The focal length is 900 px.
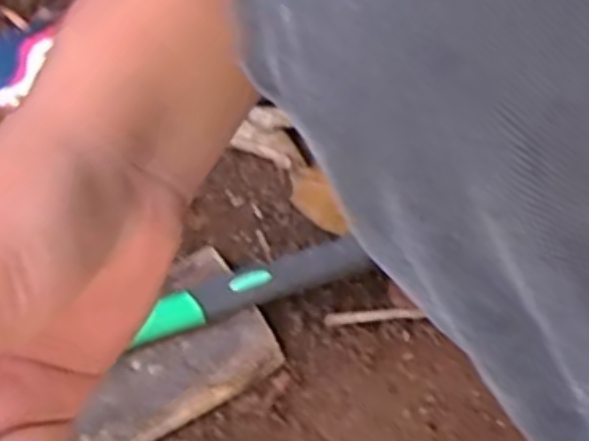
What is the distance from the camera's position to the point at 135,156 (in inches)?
10.43

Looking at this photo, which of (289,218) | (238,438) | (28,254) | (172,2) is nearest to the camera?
(28,254)

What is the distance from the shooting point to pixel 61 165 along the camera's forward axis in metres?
0.245

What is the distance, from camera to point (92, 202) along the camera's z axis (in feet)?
0.818

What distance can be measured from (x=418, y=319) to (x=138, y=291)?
0.304m

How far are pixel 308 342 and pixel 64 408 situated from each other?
27.2cm

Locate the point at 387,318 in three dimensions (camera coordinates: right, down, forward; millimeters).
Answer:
(58, 61, 554)

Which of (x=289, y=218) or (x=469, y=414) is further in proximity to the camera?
(x=289, y=218)

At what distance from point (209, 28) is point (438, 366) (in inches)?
12.68

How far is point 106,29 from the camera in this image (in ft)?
0.906

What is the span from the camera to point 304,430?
52.5cm

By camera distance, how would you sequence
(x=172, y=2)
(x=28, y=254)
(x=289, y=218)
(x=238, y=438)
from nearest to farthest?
1. (x=28, y=254)
2. (x=172, y=2)
3. (x=238, y=438)
4. (x=289, y=218)

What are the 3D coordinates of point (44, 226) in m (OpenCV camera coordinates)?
(-0.062, 0.002, 0.234)

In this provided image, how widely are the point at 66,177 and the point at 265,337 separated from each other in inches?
12.30

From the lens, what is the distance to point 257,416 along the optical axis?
0.527 meters

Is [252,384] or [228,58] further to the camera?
[252,384]

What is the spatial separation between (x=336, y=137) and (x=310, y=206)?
1.310 feet

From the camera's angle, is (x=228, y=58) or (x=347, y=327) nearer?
(x=228, y=58)

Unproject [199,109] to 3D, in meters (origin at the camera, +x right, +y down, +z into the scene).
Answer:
(-0.029, -0.034, 0.281)

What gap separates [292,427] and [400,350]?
0.264 ft

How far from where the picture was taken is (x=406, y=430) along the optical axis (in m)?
0.523

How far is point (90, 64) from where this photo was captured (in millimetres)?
268

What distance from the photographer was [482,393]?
1.778 ft
